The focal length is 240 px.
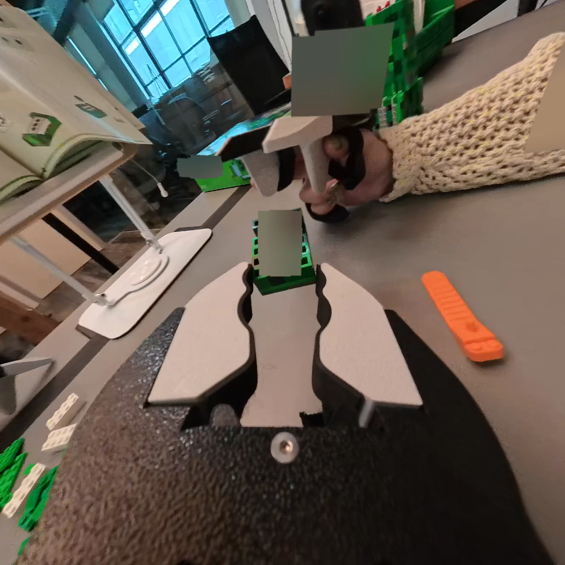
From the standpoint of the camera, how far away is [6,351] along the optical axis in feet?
7.12

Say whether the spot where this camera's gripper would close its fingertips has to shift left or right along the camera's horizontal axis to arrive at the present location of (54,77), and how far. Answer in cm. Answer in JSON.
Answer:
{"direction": "left", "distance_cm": 29.4}

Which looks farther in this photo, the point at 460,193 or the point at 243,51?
the point at 243,51

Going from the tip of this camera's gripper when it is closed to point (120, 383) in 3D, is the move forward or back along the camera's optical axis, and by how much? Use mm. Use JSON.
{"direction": "back", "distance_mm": 78}

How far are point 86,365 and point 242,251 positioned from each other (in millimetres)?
245

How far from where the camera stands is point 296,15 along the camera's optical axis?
3.24m

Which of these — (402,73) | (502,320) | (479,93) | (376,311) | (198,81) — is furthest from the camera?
(198,81)

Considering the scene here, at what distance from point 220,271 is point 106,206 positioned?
3.95m

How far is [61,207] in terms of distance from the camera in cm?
284.6

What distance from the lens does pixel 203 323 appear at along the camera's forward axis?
86mm

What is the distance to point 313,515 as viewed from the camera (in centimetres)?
4.1

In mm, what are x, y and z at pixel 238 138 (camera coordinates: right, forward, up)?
(-35, 191, 116)

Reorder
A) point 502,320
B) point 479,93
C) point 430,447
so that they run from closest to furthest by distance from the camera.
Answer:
point 430,447 < point 502,320 < point 479,93

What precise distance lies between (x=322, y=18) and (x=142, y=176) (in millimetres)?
3291

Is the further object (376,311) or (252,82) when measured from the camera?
(252,82)

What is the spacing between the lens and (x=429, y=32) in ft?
1.53

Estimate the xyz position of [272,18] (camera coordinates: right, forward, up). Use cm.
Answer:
(-14.2, 322.7, 359.2)

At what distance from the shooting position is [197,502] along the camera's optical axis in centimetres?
4.2

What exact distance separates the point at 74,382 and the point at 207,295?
0.31m

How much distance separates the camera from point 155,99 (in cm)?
411.2

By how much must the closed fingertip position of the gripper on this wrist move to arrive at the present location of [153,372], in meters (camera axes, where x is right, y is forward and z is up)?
(-0.037, -0.075, -0.035)

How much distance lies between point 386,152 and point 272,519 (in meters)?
0.28

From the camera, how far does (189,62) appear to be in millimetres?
4343

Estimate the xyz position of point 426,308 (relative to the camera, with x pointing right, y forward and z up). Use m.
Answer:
(0.104, 0.172, -0.019)

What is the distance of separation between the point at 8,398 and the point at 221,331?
391 mm

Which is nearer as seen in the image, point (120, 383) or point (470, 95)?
point (120, 383)

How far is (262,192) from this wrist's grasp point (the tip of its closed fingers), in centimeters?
12.2
